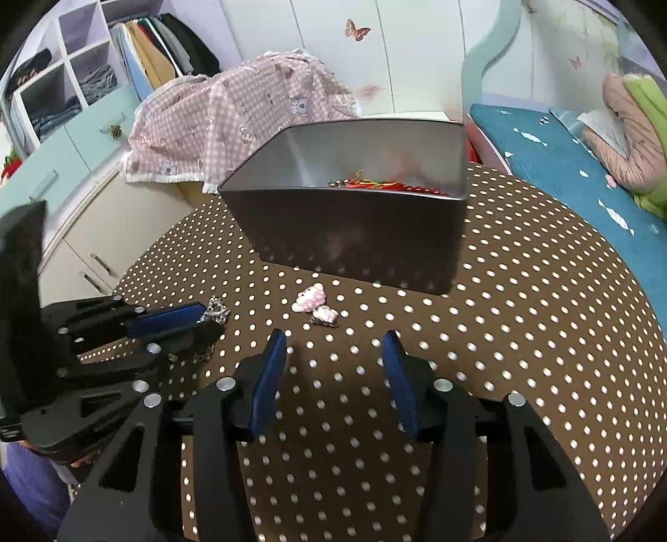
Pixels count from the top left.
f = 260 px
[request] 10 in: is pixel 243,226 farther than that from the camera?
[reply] No.
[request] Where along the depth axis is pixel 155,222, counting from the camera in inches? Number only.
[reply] 31.7
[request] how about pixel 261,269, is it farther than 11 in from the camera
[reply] No.
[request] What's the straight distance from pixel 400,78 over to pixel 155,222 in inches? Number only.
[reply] 51.1
